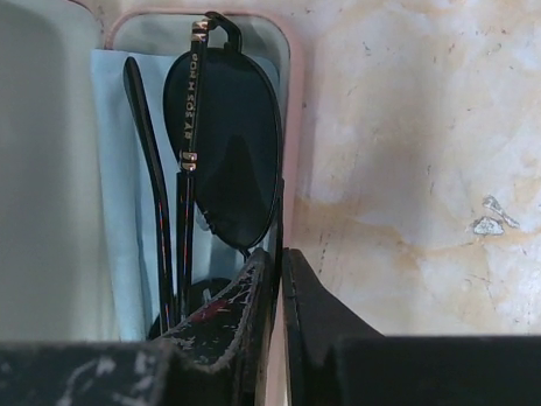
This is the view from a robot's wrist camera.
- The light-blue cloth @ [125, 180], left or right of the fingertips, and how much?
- left by 5.4 cm
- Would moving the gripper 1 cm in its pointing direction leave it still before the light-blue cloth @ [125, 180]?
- yes
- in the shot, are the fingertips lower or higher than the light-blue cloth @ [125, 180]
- lower
